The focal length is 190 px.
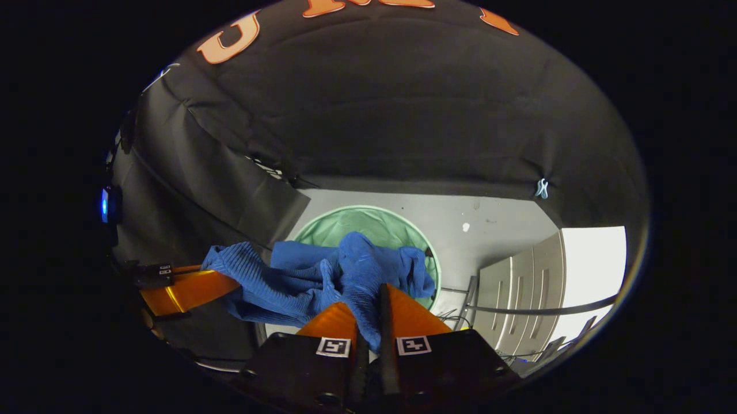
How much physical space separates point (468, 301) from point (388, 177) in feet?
2.79

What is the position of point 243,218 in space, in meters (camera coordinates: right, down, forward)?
(-0.654, 0.040, 0.798)

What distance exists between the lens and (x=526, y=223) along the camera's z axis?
32.34 inches

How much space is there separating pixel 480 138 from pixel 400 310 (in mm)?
801

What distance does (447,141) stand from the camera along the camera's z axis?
2.234ft

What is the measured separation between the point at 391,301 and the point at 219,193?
93.2 cm

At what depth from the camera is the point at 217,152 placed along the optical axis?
1.986ft

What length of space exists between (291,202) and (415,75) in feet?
3.13

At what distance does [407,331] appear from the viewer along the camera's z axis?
7.5 cm

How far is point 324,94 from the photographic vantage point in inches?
20.08

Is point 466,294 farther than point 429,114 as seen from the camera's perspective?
Yes

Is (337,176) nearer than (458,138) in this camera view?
No

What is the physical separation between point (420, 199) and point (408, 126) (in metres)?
0.58

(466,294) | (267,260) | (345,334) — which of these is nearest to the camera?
(345,334)

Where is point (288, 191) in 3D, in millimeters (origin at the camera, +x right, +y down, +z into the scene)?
(-471, -132, 985)

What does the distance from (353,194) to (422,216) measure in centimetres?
48.7

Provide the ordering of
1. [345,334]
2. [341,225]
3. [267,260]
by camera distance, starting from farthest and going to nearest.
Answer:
[267,260]
[341,225]
[345,334]

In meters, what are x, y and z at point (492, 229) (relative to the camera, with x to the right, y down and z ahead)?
(0.697, 0.118, 0.880)

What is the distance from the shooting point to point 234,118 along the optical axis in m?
0.52

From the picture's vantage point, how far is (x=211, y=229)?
0.61m

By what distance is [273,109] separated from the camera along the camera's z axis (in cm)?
55.9

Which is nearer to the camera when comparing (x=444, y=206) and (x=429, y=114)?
(x=429, y=114)

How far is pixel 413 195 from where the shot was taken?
3.732 feet
